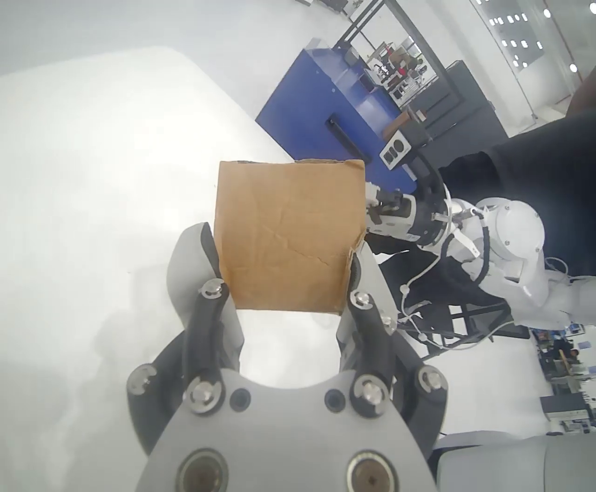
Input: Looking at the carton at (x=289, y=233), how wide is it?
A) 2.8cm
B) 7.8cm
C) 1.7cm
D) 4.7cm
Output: B) 7.8cm
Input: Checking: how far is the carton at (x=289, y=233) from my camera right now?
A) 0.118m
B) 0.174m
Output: A) 0.118m
